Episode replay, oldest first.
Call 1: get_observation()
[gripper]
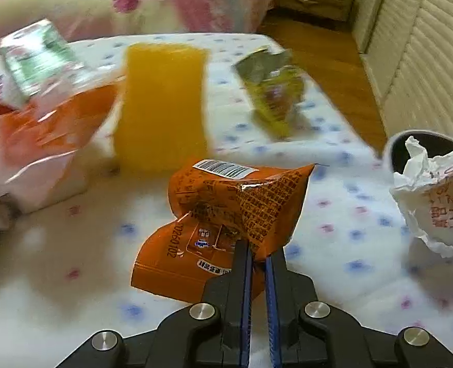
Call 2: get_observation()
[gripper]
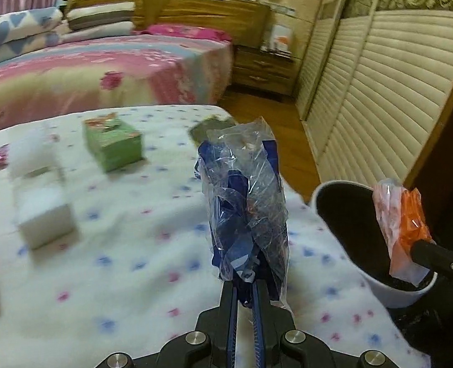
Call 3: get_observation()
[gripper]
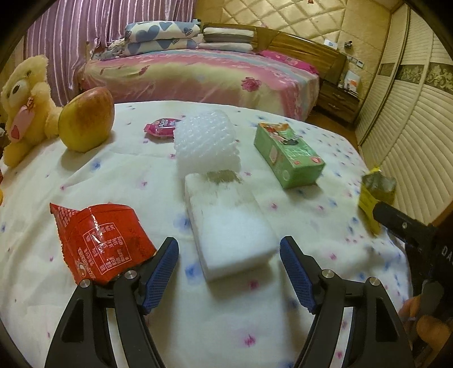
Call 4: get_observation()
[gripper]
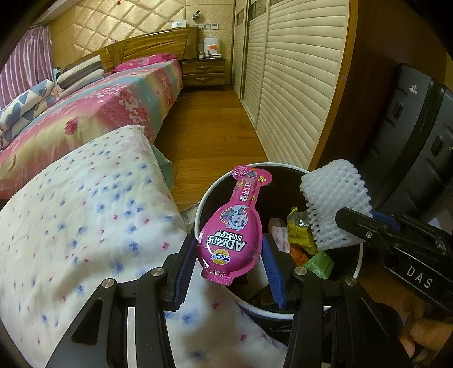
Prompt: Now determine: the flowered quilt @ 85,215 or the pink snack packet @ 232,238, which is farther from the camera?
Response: flowered quilt

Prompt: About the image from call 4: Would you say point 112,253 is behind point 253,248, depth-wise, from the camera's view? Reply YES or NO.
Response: YES

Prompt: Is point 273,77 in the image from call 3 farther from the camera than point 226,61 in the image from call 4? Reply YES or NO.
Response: NO

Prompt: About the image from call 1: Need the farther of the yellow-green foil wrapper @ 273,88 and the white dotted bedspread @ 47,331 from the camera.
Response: yellow-green foil wrapper

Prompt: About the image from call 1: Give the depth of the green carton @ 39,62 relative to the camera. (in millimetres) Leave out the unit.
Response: 179

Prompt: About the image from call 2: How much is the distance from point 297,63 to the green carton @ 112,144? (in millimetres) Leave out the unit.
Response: 2800

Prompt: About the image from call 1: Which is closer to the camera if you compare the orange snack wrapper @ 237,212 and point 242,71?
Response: orange snack wrapper @ 237,212

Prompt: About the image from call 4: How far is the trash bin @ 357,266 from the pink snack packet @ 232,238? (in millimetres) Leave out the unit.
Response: 174

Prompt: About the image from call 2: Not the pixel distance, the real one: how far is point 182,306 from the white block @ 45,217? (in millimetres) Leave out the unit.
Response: 118

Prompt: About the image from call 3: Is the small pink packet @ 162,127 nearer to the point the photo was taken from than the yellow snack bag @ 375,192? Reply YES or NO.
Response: NO

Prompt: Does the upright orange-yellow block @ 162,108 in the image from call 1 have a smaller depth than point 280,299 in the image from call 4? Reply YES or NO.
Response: NO

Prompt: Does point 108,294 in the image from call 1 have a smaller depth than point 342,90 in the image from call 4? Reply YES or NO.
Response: YES

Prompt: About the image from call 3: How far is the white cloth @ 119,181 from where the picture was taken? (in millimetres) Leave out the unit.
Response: 158

